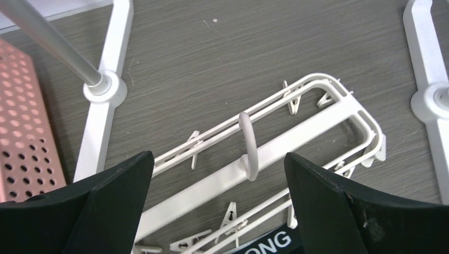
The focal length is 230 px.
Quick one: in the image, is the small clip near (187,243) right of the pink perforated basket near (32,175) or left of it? Right
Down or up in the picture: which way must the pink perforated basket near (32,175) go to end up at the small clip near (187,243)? Down
